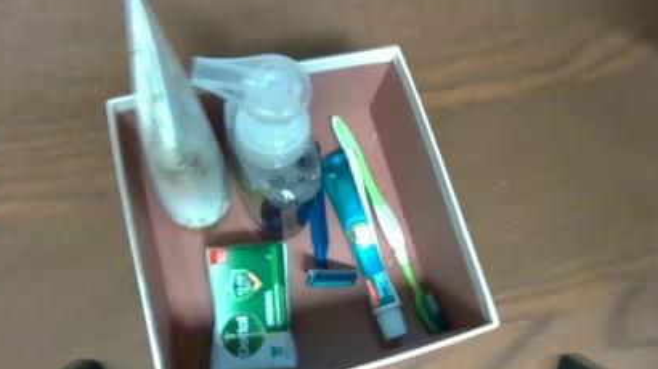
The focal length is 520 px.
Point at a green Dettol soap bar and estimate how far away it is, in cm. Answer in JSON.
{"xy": [254, 344], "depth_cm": 33.6}
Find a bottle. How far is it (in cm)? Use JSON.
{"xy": [182, 153], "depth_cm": 22.9}
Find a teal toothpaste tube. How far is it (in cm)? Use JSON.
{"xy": [342, 183], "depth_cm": 39.0}
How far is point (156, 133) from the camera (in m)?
0.221
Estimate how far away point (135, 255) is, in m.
0.285
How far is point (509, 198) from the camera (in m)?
0.423
